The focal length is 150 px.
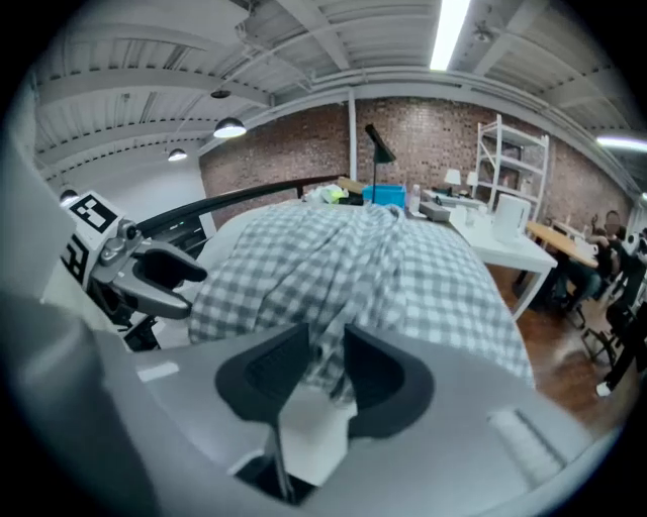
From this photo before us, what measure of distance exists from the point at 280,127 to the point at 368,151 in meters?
2.051

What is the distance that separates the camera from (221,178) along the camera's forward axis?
4196 mm

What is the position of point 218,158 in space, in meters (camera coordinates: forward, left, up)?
(3.881, 3.454, 3.022)

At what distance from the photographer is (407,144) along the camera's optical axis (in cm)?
205.2

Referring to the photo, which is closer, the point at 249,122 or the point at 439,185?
the point at 439,185

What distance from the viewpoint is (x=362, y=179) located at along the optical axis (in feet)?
8.688

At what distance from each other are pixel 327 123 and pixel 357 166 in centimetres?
104.1

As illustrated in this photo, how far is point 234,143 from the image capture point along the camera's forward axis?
3.413 meters

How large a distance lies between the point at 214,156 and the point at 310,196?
5.534m

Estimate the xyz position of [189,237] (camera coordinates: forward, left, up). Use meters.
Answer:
(4.634, 5.152, 0.503)

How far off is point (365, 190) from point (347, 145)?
2125 millimetres

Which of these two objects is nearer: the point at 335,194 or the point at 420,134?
the point at 335,194

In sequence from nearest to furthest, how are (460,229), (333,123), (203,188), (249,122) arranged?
(460,229), (333,123), (249,122), (203,188)

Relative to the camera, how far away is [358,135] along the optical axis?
2310 millimetres

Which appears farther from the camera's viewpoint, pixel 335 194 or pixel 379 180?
pixel 379 180

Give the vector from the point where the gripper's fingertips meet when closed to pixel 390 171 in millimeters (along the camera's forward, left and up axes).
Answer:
(2270, -1151, 1458)

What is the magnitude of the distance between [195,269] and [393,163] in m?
2.956

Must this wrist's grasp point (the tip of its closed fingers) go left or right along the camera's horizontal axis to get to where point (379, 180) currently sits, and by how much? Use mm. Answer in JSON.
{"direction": "right", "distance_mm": 987}

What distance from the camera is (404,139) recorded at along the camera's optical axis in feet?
6.679

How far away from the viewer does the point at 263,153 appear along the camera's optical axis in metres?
3.230

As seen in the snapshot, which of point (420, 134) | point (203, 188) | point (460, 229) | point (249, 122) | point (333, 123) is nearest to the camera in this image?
point (460, 229)

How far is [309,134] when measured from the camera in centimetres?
262.9

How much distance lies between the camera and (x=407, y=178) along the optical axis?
2305 millimetres

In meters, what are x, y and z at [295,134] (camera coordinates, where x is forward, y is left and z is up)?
(2.734, 0.630, 2.465)

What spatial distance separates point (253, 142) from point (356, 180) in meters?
2.872

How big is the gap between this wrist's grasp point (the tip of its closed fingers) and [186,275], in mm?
217
